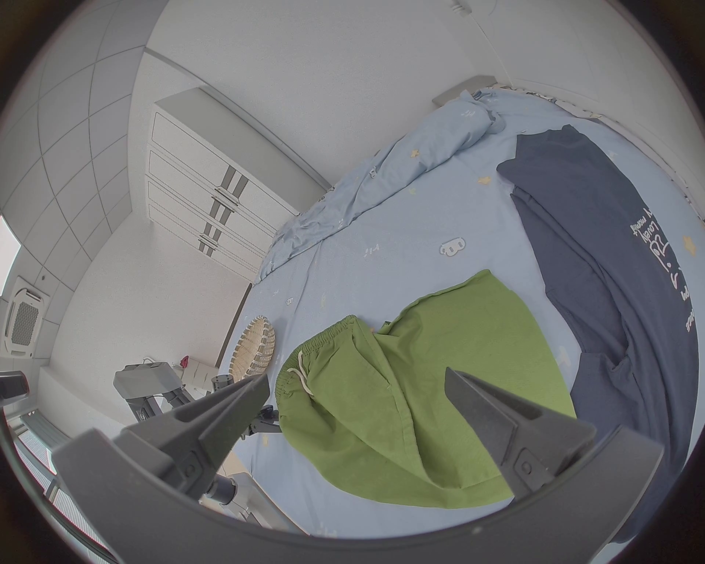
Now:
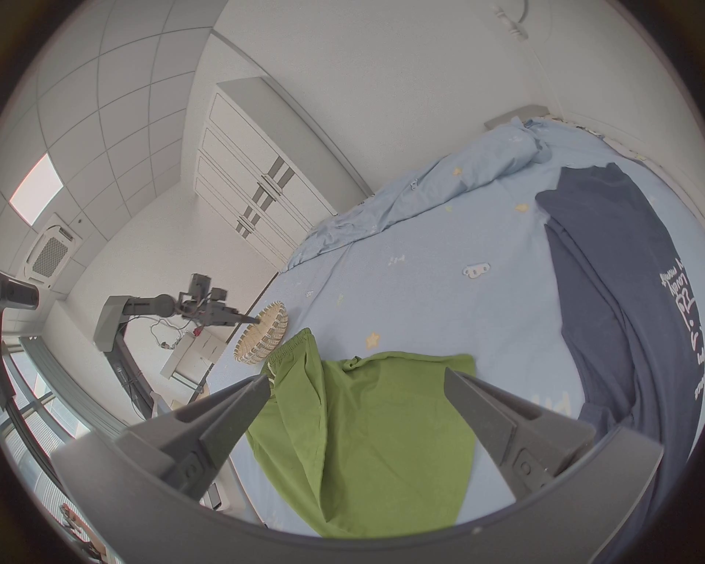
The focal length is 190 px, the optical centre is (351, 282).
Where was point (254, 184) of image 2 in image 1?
[209, 199]
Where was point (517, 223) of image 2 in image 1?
[482, 196]
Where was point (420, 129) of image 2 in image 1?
[369, 115]
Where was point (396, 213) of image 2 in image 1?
[360, 203]
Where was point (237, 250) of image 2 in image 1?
[204, 271]
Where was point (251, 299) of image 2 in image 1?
[230, 318]
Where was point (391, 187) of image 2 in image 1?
[350, 178]
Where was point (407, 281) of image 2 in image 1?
[387, 271]
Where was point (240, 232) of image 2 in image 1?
[203, 251]
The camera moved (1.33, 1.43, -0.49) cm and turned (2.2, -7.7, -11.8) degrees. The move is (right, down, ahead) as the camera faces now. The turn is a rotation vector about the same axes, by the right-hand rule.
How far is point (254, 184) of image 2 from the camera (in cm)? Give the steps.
In image 1: (209, 199)
Lens distortion: too large to triangulate
Depth ≈ 152.5 cm
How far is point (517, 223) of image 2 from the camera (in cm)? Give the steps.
In image 1: (482, 196)
Lens distortion: too large to triangulate
Depth ≈ 29.7 cm
